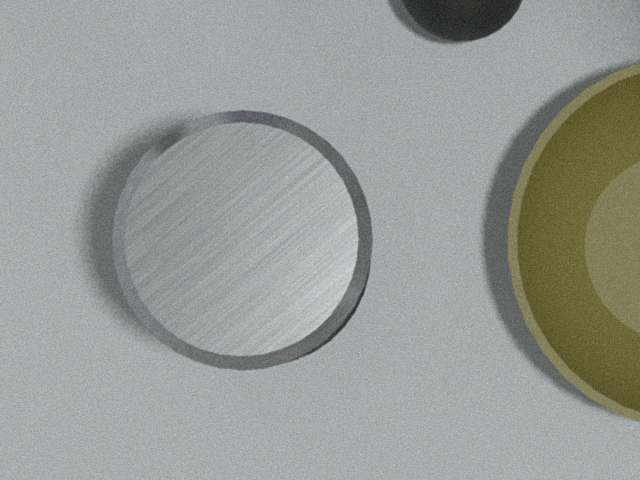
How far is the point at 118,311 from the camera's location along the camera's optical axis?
66.1cm

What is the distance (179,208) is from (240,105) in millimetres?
118

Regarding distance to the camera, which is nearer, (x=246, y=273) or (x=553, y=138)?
(x=246, y=273)

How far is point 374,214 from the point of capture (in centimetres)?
66.1

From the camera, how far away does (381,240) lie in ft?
2.167

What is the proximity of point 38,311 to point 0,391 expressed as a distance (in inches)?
1.17

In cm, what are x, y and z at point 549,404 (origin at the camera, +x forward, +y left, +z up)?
(65.6, -7.7, -5.5)

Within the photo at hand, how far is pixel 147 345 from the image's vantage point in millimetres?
660

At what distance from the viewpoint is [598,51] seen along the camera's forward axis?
0.662 metres

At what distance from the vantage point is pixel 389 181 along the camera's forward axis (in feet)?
2.170

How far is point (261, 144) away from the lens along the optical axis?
552 mm

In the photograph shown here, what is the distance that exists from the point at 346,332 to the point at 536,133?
3.66 inches

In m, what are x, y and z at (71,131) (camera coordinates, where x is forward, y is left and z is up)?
(0.665, 0.084, 0.037)

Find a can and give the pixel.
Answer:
(243, 240)

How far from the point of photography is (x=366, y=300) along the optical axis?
659 millimetres

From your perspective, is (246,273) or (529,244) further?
(529,244)

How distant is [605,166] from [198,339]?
173 millimetres

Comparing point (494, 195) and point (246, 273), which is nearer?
point (246, 273)
